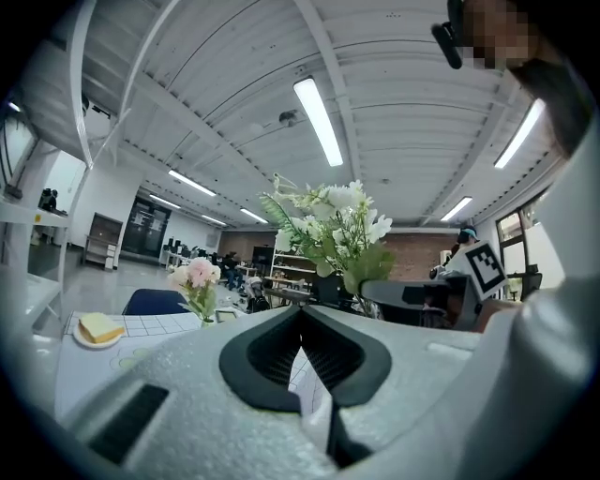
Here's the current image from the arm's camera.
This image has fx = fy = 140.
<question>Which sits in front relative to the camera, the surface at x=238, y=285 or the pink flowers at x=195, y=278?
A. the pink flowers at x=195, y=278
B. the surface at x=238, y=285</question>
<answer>A. the pink flowers at x=195, y=278</answer>
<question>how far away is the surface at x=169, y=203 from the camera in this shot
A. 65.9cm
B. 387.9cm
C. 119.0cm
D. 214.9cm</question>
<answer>B. 387.9cm</answer>
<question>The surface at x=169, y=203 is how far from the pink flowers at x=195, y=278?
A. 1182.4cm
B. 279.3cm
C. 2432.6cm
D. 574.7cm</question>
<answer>D. 574.7cm</answer>
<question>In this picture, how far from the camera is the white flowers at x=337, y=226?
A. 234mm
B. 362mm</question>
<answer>A. 234mm</answer>
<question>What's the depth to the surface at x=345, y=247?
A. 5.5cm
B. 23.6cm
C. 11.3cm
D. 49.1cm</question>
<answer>B. 23.6cm</answer>
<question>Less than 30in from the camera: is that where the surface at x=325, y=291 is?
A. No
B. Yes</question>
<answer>A. No</answer>
